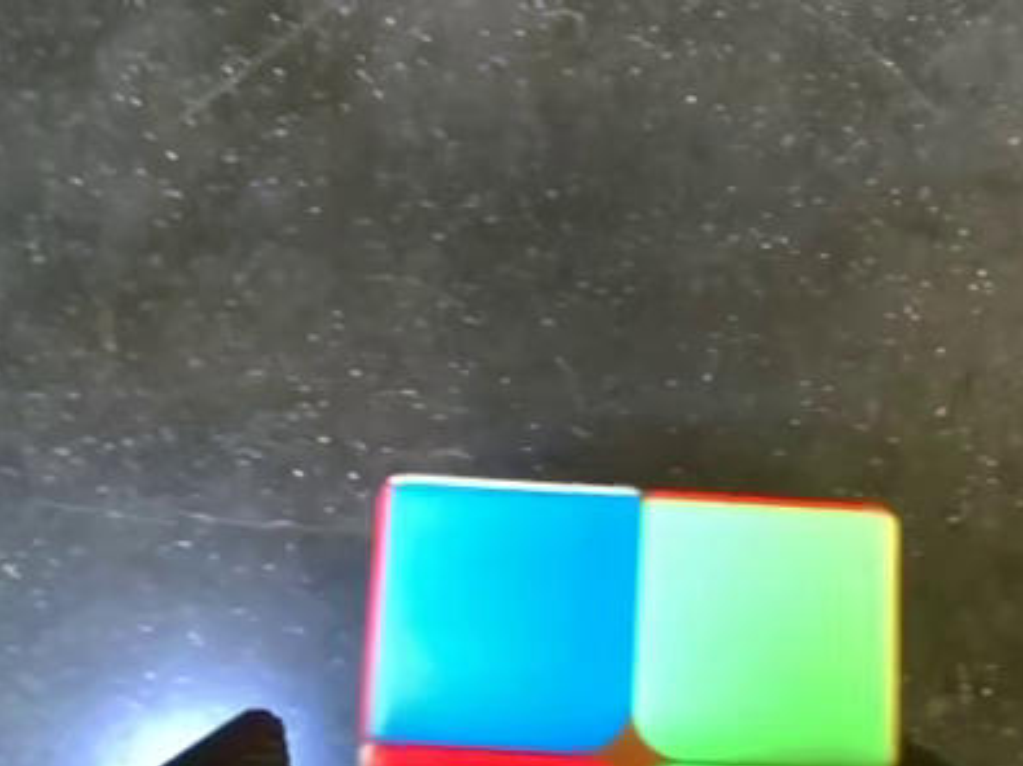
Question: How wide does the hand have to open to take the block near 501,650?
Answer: Roughly 0.9 inches.

